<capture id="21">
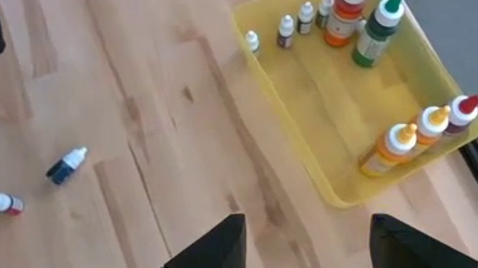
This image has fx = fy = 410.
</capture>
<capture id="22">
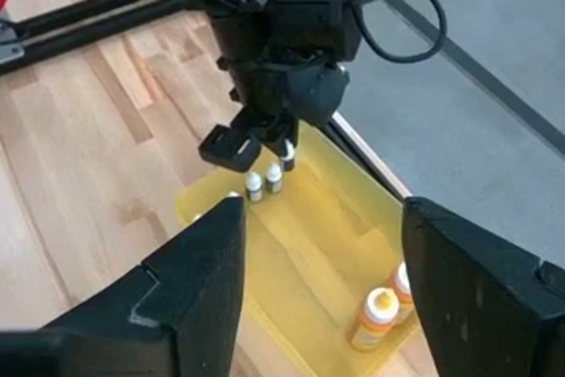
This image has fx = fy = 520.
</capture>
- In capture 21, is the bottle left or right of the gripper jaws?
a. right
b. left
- a.
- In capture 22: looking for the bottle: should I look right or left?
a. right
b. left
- a.
